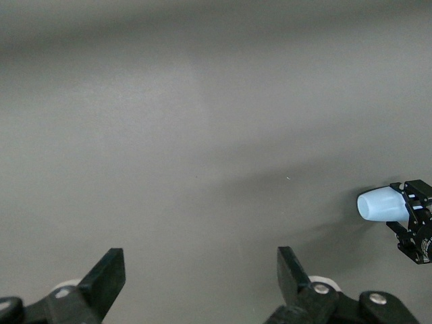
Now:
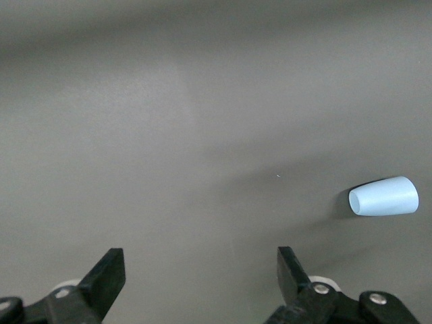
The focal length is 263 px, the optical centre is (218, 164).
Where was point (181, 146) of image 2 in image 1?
[193, 145]
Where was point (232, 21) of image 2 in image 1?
[248, 22]
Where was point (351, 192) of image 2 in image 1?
[360, 196]
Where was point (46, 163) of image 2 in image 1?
[58, 158]
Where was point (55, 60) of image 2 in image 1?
[71, 55]
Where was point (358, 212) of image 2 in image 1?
[366, 217]
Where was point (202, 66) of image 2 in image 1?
[217, 66]
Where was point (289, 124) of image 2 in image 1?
[301, 127]
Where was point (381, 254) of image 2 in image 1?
[388, 260]
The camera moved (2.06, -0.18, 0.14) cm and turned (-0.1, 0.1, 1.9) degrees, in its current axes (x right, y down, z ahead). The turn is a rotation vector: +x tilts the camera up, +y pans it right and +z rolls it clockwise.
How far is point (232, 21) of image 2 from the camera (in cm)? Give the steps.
Match in image 1: (248, 22)
Lens distortion: small
Corrected for the turn = (248, 22) rotated by (0.1, -0.1, -1.9) degrees = (243, 21)
Shift in x = 243 - 232 = 11 px
Pixels from centre = 243 - 218 = 25 px
Depth = (focal length * move right - pixels from centre * move ahead) / shift = (263 * 2.06 - 25 * 0.14) / 11 = (541.78 - 3.5) / 11 = 538.28 / 11 = 48.9 cm
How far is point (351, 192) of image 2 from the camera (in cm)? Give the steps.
Match in image 1: (360, 196)
Lens distortion: small
Corrected for the turn = (360, 196) rotated by (0.1, -0.1, -1.9) degrees = (360, 191)
Shift in x = 360 - 351 = 9 px, too small to triangulate
Depth by eye ≈ 55.5 cm
